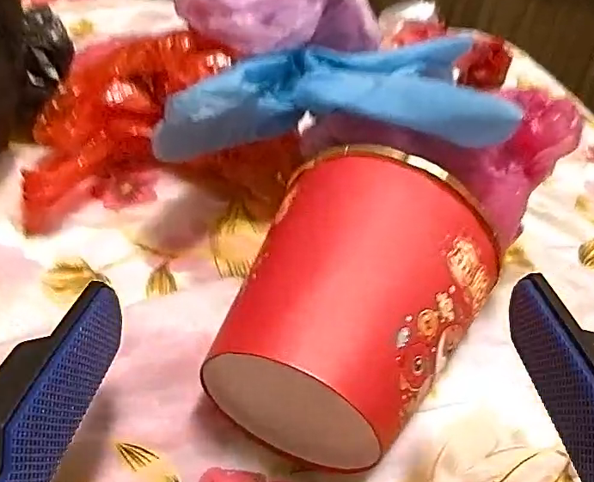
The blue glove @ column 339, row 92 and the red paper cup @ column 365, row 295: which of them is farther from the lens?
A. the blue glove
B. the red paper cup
A
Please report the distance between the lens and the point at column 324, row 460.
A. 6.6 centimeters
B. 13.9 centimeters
B
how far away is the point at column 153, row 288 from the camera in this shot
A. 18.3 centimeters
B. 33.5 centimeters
A
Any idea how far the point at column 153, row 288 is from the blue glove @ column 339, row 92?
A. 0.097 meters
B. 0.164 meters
A
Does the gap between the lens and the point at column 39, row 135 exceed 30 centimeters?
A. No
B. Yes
A
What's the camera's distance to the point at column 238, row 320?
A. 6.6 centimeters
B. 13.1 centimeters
B
